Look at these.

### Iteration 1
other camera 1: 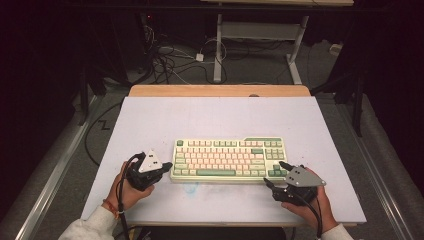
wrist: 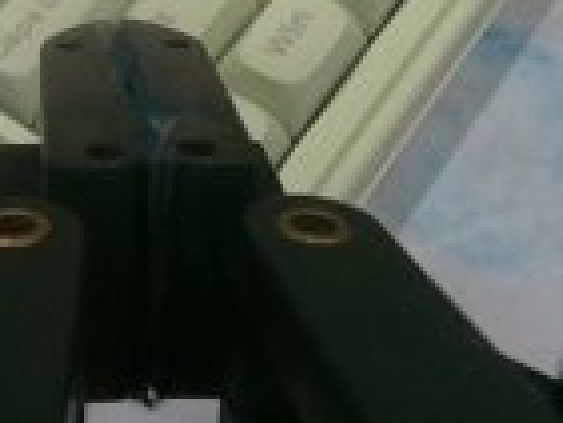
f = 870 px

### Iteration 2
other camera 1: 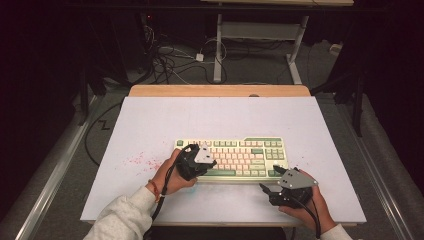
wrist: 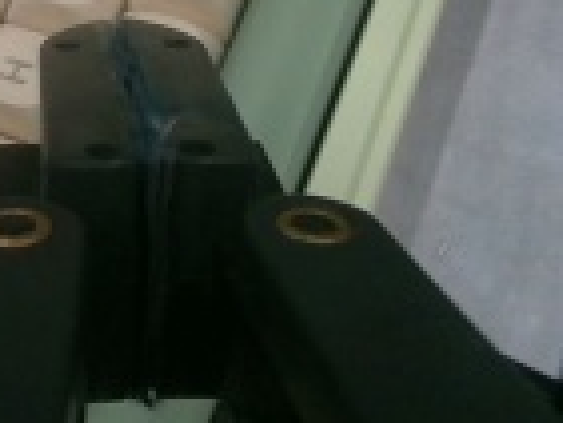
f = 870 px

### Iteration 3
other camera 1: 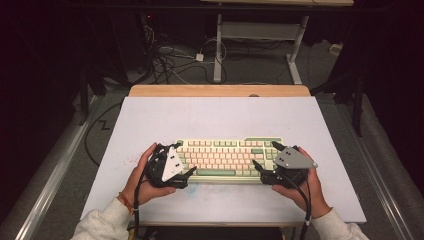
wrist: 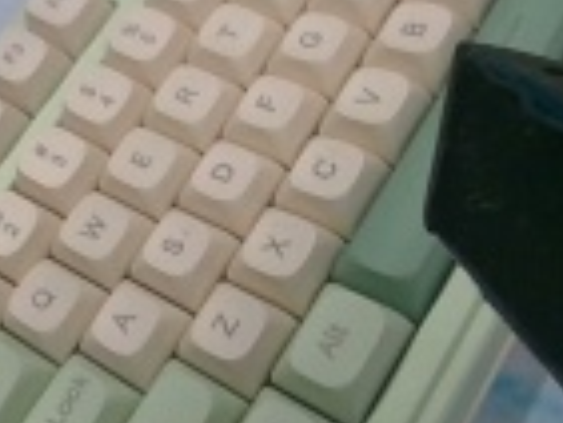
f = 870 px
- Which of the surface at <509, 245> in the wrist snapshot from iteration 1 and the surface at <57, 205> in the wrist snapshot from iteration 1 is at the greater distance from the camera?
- the surface at <509, 245> in the wrist snapshot from iteration 1
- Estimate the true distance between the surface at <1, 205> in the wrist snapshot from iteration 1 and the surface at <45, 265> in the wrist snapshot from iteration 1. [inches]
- 0.4 inches
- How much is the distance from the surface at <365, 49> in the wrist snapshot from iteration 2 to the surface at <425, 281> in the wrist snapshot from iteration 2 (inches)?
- 3.0 inches
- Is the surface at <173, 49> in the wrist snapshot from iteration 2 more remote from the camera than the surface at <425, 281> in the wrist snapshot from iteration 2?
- yep
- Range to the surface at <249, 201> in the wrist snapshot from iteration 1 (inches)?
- 3.5 inches
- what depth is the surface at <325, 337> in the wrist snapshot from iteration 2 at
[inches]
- 2.7 inches
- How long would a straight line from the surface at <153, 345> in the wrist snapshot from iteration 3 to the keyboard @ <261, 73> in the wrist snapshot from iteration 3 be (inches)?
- 2.7 inches
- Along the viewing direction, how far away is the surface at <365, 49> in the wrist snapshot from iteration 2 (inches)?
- 5.7 inches
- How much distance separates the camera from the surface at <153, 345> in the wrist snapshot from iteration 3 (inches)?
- 6.7 inches
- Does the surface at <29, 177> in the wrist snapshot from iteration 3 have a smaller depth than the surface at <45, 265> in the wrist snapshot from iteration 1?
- nope
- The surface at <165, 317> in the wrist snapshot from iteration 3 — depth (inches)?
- 6.8 inches
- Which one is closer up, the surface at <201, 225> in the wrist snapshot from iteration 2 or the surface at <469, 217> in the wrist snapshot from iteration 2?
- the surface at <201, 225> in the wrist snapshot from iteration 2
